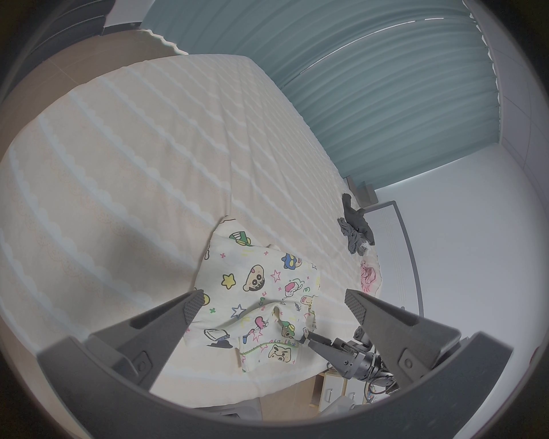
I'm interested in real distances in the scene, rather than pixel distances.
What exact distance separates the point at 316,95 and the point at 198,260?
1512 millimetres

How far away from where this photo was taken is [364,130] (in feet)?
3.94

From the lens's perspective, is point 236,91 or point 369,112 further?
point 369,112

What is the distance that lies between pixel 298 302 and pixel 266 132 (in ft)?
1.80

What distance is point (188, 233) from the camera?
0.21 meters

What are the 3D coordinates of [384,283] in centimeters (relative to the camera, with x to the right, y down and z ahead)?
(104.1, 60.6, 112.9)

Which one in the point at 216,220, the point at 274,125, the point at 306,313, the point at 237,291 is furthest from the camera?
the point at 274,125

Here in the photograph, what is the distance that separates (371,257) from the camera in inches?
41.71

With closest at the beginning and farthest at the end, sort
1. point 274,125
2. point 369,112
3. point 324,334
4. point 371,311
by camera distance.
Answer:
point 371,311, point 324,334, point 274,125, point 369,112

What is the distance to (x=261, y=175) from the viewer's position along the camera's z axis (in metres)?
0.39

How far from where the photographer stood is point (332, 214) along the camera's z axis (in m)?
0.78

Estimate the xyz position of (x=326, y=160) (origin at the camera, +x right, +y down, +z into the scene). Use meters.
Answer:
(0.411, -0.464, 1.081)

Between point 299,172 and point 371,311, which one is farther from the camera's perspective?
point 299,172

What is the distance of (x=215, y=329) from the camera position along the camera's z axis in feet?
0.55

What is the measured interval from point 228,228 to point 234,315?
137 mm

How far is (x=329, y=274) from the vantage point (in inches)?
21.04

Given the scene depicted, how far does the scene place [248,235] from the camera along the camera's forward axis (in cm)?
26.6

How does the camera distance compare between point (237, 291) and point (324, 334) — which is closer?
point (237, 291)

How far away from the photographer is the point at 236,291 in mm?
201

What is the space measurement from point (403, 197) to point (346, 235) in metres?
1.33

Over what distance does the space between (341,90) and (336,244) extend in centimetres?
129.3

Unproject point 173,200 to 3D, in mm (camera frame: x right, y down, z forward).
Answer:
(-158, -30, 205)

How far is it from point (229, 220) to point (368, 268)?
1070 mm
